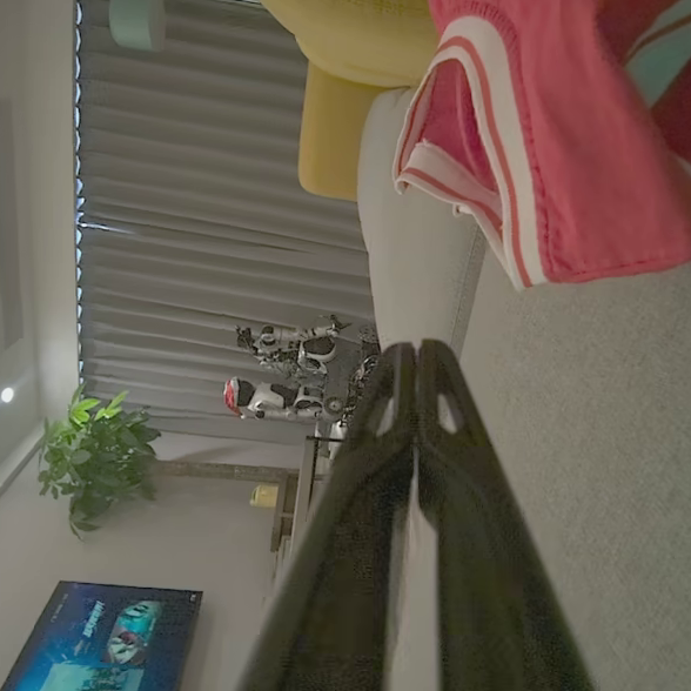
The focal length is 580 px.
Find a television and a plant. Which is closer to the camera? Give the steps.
Television: at (109, 639), depth ≈ 263.9 cm
Plant: at (99, 460), depth ≈ 350.1 cm
Comparison: 263.9 < 350.1
Closer to the camera: television
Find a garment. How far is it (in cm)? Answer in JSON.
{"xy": [605, 113], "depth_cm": 14.0}
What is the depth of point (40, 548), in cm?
308.3
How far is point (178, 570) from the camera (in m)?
3.104
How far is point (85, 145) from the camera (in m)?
3.621
